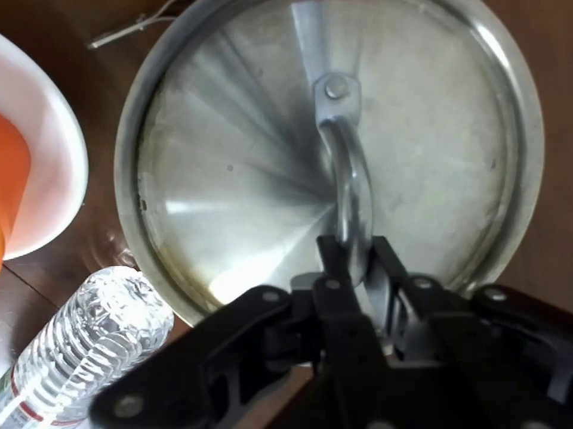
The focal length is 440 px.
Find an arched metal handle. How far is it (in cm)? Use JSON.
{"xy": [336, 88], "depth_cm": 17.2}
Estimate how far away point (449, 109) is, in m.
0.18
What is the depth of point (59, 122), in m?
0.22
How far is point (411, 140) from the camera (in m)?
0.18
